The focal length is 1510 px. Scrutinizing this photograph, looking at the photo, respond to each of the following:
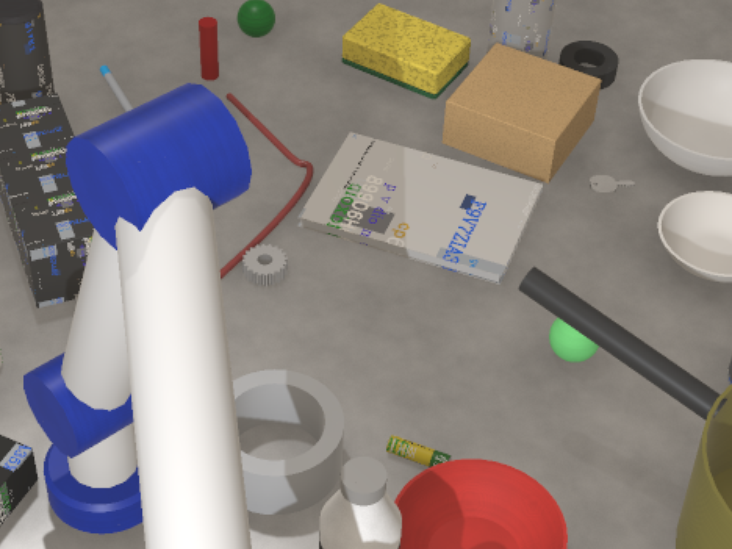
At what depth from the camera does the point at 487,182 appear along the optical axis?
1409 millimetres

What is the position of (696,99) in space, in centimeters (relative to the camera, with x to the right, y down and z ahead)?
(32.8, -17.3, 150.1)

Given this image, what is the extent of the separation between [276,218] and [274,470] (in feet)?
1.056

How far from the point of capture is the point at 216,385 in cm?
77.0

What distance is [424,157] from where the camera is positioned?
4.695ft

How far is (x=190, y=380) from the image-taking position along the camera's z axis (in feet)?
2.505

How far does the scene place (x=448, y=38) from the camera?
152.9cm

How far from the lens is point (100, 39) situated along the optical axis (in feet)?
5.122

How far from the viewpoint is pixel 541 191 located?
141.7 cm

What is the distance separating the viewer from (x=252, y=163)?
1432mm

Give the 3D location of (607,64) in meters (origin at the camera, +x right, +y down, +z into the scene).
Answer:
(0.244, -0.212, 1.533)

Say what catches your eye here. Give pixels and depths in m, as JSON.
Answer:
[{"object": "cylinder", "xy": [208, 49], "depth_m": 1.493}, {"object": "bowl", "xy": [718, 235], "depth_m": 1.381}]
